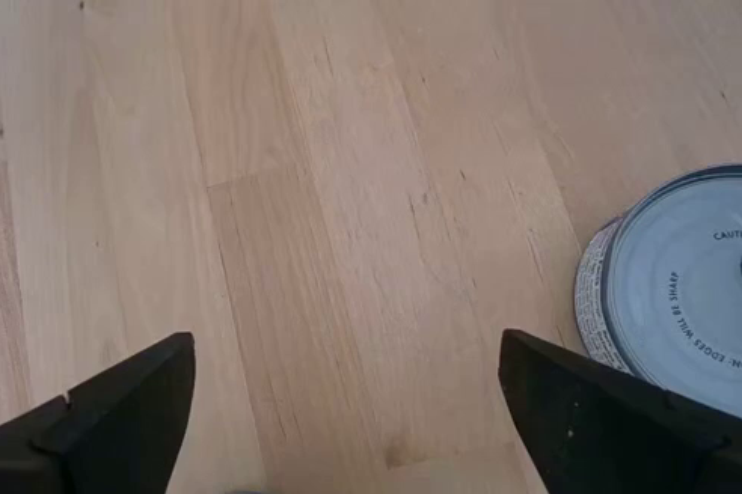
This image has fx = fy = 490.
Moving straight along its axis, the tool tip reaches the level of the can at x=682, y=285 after 4.8 cm.
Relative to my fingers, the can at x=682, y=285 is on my right.
